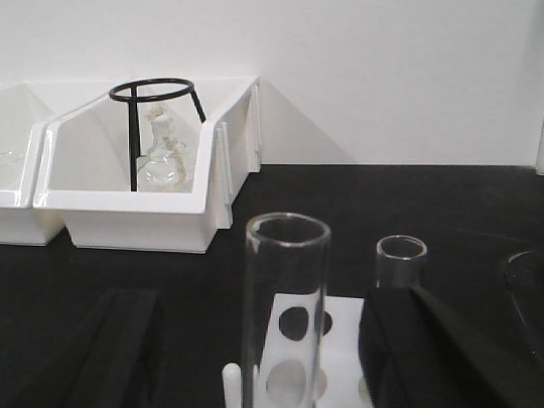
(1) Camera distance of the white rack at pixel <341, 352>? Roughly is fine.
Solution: I'd estimate 0.19 meters.
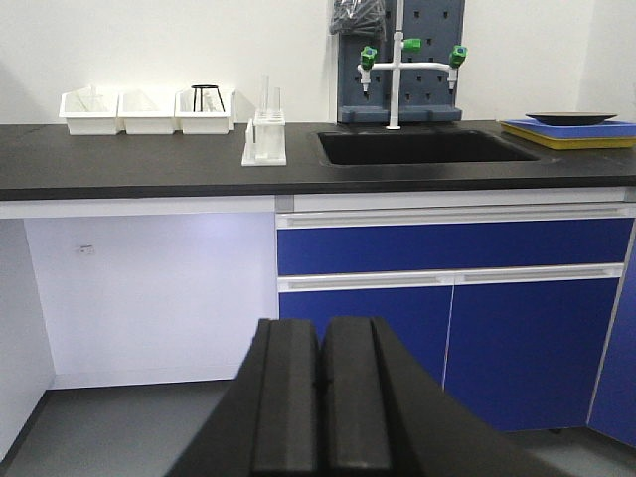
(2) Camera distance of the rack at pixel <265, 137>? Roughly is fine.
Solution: I'd estimate 1.08 meters.
